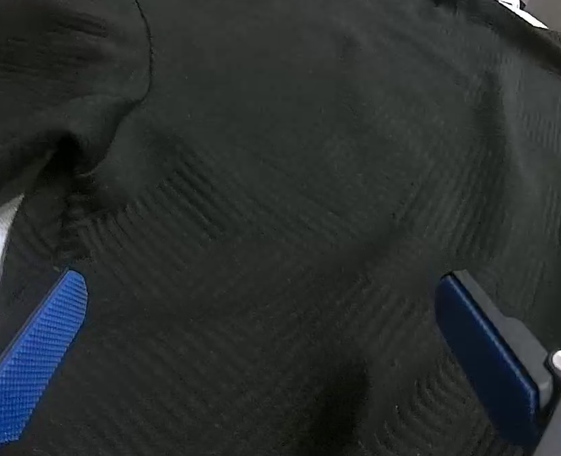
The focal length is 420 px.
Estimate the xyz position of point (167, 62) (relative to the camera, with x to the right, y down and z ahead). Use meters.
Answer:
(-0.081, -0.116, 0.273)

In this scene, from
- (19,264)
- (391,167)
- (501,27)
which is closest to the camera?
(19,264)

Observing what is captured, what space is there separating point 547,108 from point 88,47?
0.41 meters

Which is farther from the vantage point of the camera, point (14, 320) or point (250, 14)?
point (250, 14)

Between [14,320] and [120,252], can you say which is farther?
[120,252]

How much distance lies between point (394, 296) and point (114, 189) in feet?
0.47

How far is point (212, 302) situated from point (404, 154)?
15.4cm

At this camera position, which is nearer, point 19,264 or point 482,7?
point 19,264

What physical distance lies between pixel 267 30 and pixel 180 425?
0.30 metres

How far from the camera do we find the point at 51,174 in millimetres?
191

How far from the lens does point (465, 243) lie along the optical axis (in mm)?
218

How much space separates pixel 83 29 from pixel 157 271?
208mm

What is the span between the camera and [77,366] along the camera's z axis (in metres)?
0.15

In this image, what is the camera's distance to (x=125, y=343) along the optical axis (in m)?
0.15

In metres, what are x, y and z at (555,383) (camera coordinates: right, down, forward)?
(0.055, 0.034, 0.067)

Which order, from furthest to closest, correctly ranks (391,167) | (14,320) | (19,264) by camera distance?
(391,167), (19,264), (14,320)

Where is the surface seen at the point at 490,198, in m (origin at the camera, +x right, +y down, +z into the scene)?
(0.135, -0.014, 0.245)

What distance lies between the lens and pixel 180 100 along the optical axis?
0.25 metres

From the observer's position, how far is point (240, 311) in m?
0.17

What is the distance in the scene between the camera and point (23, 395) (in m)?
0.07

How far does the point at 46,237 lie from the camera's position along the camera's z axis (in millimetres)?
174

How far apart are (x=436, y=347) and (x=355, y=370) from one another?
4.0 cm

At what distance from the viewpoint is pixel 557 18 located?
0.66 m
